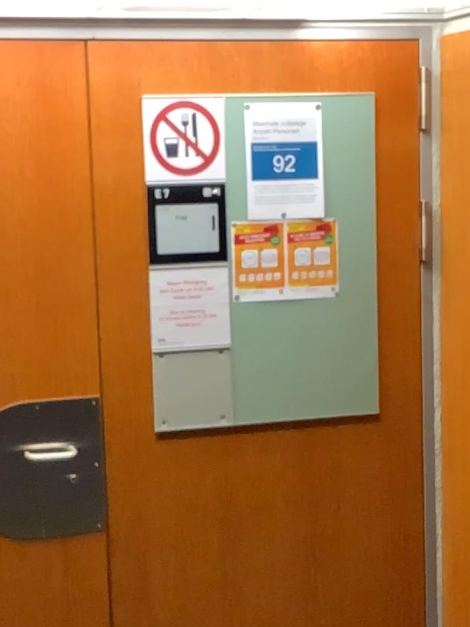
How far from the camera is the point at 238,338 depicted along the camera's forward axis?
319 centimetres

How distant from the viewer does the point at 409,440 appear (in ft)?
11.1

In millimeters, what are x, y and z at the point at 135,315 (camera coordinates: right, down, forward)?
(-253, 4, 3110)

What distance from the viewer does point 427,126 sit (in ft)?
10.9

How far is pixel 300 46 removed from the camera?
3.17 meters

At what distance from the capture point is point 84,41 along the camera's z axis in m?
3.00

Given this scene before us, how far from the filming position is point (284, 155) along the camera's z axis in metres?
3.19

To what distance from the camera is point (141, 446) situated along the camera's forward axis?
314cm

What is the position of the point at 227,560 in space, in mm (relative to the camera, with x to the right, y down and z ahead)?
(-21, 658, 3240)

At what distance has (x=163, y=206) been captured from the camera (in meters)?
3.10

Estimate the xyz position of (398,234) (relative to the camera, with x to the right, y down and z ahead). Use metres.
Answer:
(0.44, -0.21, 3.32)

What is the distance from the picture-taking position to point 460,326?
10.9 ft
